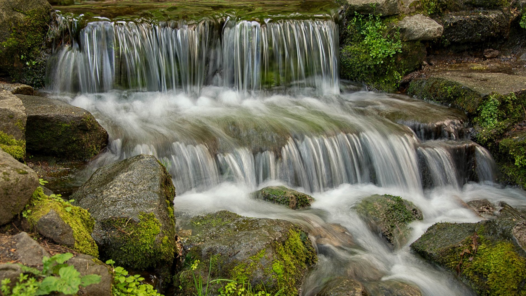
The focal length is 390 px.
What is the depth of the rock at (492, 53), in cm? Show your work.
Opposite edges: (483, 54), (499, 52)
Actual size: about 39.0 cm
Size in pixels = sqrt((499 - 483)^2 + (54 - 52)^2) = 16 px
Distance from the camera = focal length * actual size / size in pixels = 390 * 39.0 / 16 = 950.6 cm
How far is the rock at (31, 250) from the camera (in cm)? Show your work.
Opposite edges: (13, 236), (42, 264)
Actual size: about 24.0 cm
Size in pixels = sqrt((42 - 13)^2 + (264 - 236)^2) = 40 px
Distance from the camera = focal length * actual size / size in pixels = 390 * 24.0 / 40 = 234.0 cm
